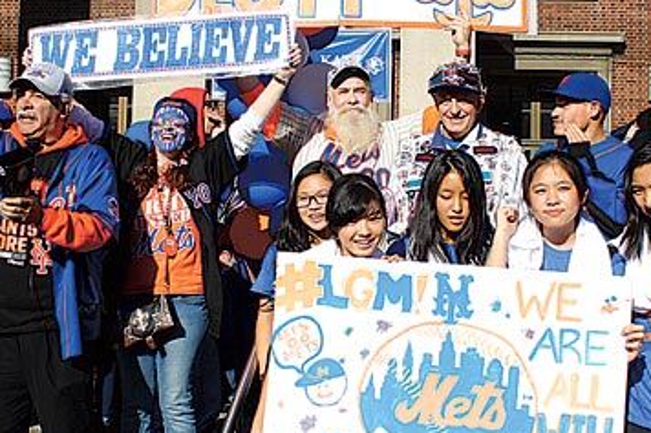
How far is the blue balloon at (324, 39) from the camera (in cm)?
666.4
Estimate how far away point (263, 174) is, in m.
6.00
